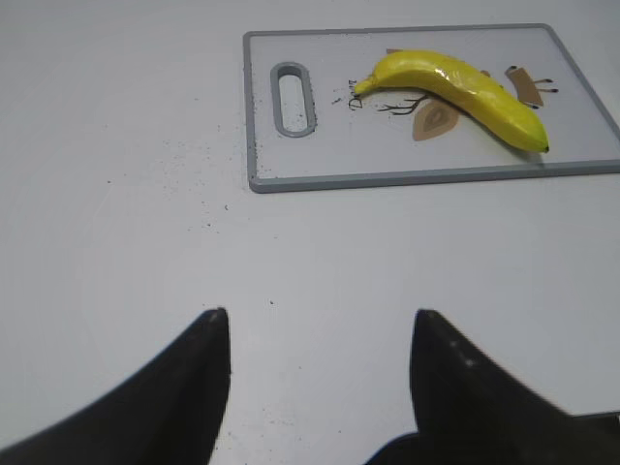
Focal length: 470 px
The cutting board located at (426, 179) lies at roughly 42.8 centimeters from the camera.
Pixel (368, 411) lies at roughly 31.7 centimeters from the camera.
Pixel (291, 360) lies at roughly 33.6 centimeters from the camera.
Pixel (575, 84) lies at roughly 50.6 centimeters from the camera.
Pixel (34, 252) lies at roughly 38.6 centimeters from the camera.
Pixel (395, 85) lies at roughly 48.4 centimeters from the camera.
